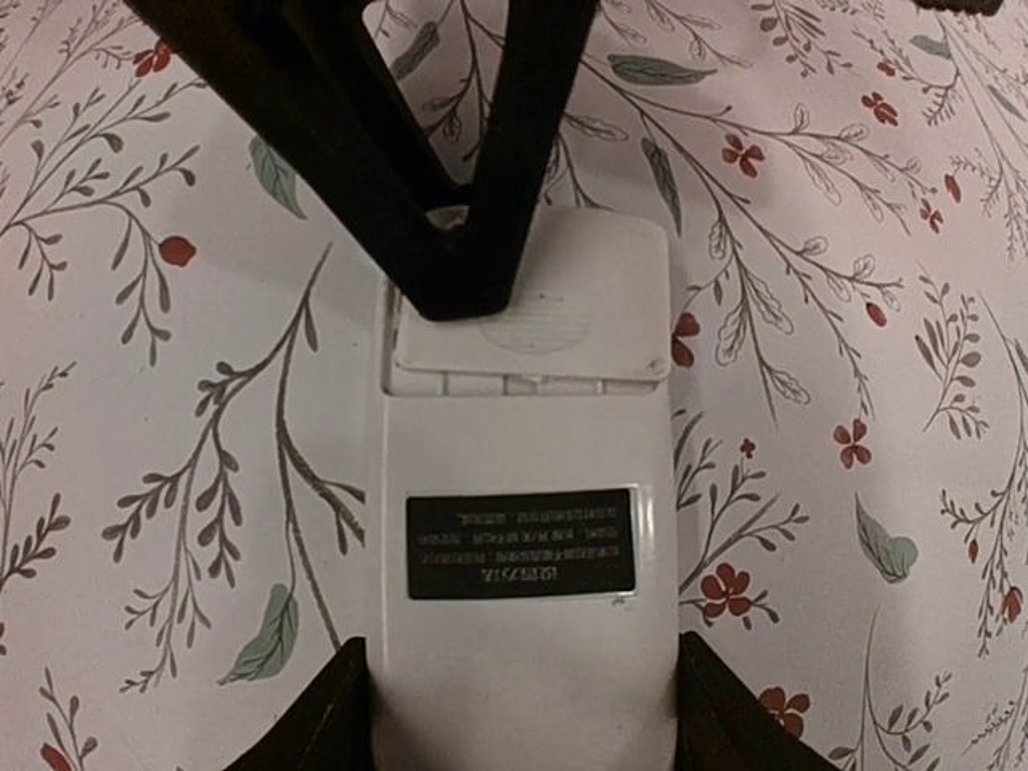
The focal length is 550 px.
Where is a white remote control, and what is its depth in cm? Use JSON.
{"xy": [522, 622], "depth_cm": 8.1}
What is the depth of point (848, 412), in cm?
12.0
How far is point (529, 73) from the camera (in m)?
0.062
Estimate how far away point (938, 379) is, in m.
0.126
